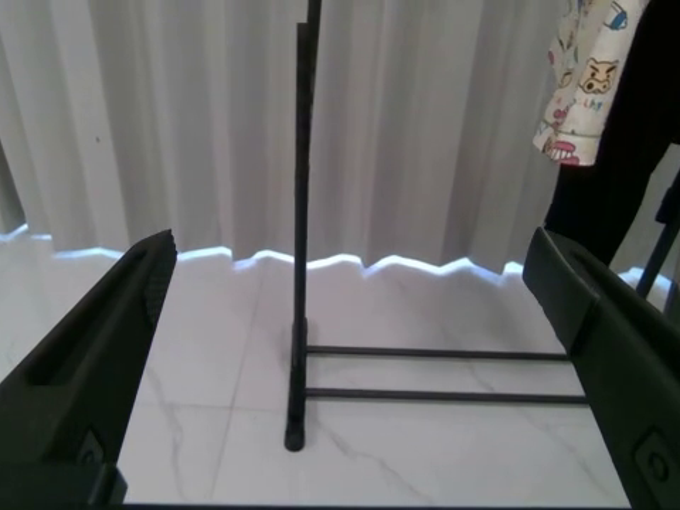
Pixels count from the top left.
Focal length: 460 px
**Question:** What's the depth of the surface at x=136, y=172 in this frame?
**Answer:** Approximately 144 centimetres.

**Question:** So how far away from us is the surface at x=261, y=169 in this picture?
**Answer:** Approximately 148 centimetres.

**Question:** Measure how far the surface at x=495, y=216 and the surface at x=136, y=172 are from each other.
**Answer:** Approximately 115 centimetres.

